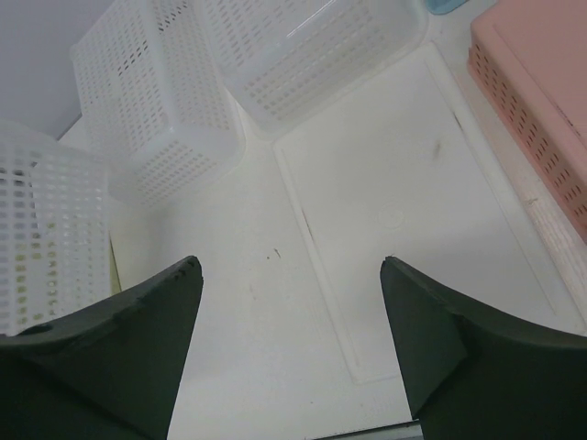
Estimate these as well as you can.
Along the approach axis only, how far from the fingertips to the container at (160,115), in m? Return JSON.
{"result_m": 0.327}
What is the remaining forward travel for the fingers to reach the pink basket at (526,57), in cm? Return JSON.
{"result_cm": 19.4}
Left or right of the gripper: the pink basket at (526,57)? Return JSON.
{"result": "right"}
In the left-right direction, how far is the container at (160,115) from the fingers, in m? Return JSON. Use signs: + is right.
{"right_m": -0.178}
